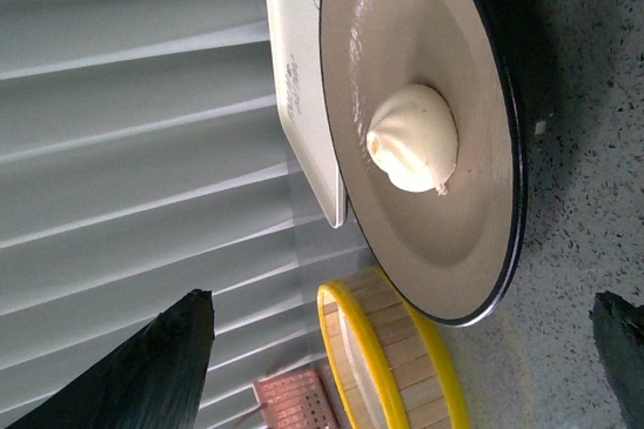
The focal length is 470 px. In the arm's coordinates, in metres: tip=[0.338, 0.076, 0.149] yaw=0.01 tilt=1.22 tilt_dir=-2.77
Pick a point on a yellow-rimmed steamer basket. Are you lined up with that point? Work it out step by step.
Yellow-rimmed steamer basket: pixel (397, 384)
Going straight down, the gripper lands: right of the image
Gap right in the image ≈ -0.064 m
Gap up in the image ≈ -0.288 m
Image right, in the arm's axes = (cos(yaw), sin(yaw)) = (cos(0.01), sin(0.01)) = (1.000, 0.010)
Image up, in the arm's axes = (-sin(yaw), cos(yaw)) = (-0.010, 1.000)
Move = gap right × image right + gap up × image up = -0.064 × (1.000, 0.010) + (-0.288) × (-0.010, 1.000) = (-0.061, -0.289) m
Goal = tip + move = (0.338, 0.076) + (-0.061, -0.289) = (0.277, -0.213) m
Distance to move = √((-0.061)² + (-0.289)²) = 0.295 m
Lined up (within 0.02 m)? 0.295 ≥ 0.02, so no
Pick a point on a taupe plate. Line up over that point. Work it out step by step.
Taupe plate: pixel (403, 14)
Going straight down, the gripper lands: right of the image
Gap right in the image ≈ -0.177 m
Gap up in the image ≈ -0.039 m
Image right, in the arm's axes = (cos(yaw), sin(yaw)) = (cos(0.01), sin(0.01)) = (1.000, 0.010)
Image up, in the arm's axes = (-sin(yaw), cos(yaw)) = (-0.010, 1.000)
Move = gap right × image right + gap up × image up = -0.177 × (1.000, 0.010) + (-0.039) × (-0.010, 1.000) = (-0.177, -0.041) m
Goal = tip + move = (0.338, 0.076) + (-0.177, -0.041) = (0.161, 0.035) m
Distance to move = √((-0.177)² + (-0.041)²) = 0.182 m
Already lined up (within 0.02 m)? 0.182 ≥ 0.02, so no
